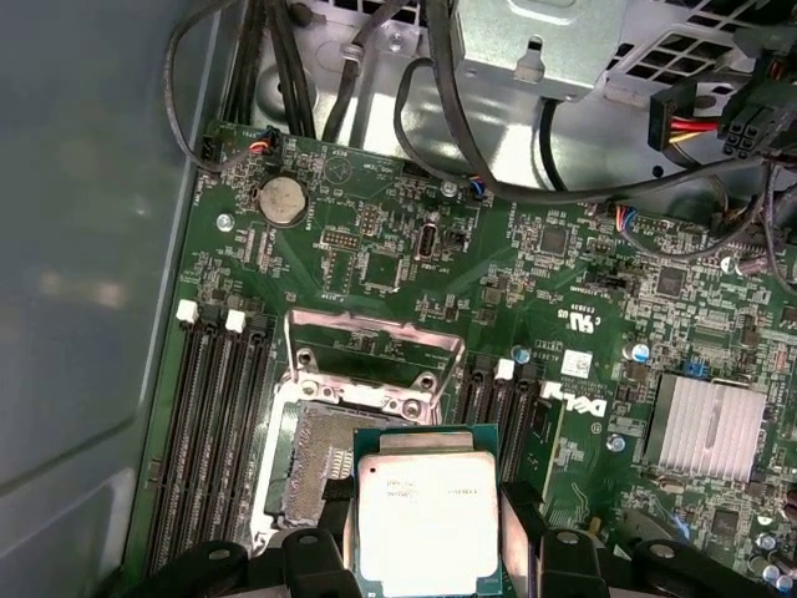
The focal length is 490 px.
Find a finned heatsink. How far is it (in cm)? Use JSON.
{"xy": [704, 429], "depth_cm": 21.9}
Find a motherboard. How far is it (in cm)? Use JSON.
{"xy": [629, 373], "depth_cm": 22.7}
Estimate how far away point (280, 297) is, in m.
0.22
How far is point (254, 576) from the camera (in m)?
0.10
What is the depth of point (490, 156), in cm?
23.6
